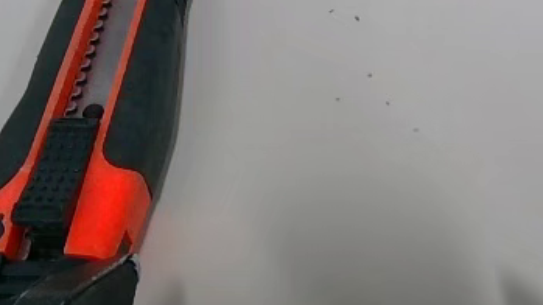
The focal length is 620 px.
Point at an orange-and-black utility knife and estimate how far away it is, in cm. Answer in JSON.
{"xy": [72, 171], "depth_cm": 12.6}
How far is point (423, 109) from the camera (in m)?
0.145
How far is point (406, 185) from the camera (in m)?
0.136
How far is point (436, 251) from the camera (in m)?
0.128
